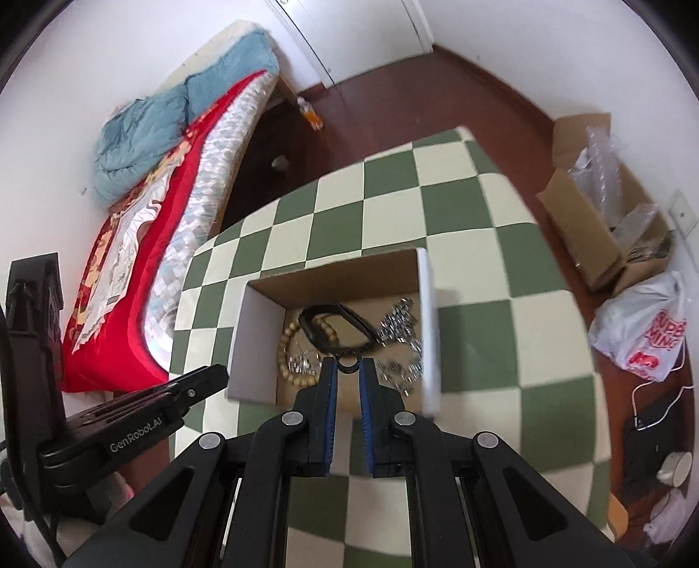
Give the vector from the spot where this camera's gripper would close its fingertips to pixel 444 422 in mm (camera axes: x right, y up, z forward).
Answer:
(81, -71, 73)

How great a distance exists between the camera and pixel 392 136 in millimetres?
1086

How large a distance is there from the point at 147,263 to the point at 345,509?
629 mm

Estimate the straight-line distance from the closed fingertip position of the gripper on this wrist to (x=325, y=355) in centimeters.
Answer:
15.0

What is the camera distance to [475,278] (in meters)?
0.240

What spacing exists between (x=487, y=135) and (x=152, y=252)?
1.249 meters

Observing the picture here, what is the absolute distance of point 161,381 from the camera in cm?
47.9

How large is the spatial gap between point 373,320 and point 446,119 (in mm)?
1206

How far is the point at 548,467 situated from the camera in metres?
0.143

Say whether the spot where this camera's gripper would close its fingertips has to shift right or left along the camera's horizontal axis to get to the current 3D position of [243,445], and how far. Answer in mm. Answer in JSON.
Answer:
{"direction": "left", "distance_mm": 33}

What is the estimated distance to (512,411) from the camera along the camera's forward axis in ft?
0.591

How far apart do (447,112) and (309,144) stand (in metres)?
0.774

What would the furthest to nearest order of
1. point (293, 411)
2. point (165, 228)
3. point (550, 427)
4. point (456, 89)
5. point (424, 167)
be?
point (456, 89) → point (165, 228) → point (424, 167) → point (550, 427) → point (293, 411)

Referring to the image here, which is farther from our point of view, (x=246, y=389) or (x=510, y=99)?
(x=510, y=99)

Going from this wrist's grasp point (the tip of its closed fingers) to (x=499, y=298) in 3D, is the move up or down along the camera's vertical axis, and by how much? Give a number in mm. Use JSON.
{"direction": "up", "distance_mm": 35}

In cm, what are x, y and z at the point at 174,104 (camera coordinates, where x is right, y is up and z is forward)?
(-120.6, 134.1, 121.3)

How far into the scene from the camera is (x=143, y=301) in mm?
459

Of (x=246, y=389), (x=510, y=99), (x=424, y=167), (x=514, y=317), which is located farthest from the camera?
(x=510, y=99)

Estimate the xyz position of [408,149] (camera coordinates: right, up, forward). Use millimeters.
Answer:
(89, 217, 348)

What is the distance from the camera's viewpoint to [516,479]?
4.8 cm

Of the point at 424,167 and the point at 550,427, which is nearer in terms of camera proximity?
the point at 550,427

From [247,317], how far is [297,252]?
0.128m

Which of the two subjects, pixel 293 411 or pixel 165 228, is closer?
pixel 293 411

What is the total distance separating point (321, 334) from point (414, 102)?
145.8 cm

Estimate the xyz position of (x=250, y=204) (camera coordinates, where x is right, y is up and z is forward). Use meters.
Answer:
(-0.522, 0.498, 1.330)

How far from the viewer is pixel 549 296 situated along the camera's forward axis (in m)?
0.200

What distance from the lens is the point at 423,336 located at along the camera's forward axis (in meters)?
0.169
